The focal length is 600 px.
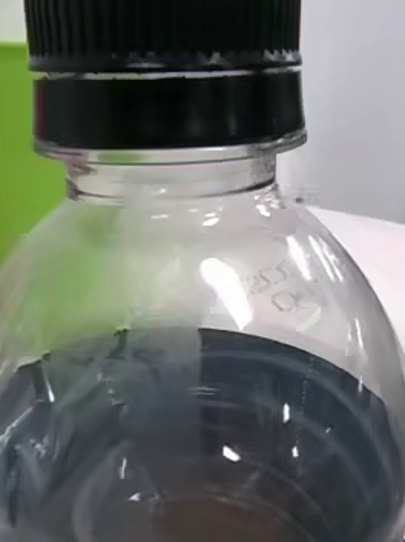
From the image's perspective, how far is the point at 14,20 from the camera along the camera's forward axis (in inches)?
21.48

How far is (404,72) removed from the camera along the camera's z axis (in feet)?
4.16

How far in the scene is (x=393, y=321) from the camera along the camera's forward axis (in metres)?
0.57

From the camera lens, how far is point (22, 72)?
1.342 feet

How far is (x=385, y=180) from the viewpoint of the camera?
4.437 feet

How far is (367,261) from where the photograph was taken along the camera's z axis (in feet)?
2.47

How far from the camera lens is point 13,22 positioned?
0.54 metres

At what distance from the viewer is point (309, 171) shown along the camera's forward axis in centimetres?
106.6

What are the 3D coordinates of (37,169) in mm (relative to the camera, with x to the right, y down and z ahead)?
(-117, -71, 434)

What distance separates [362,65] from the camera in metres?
1.11
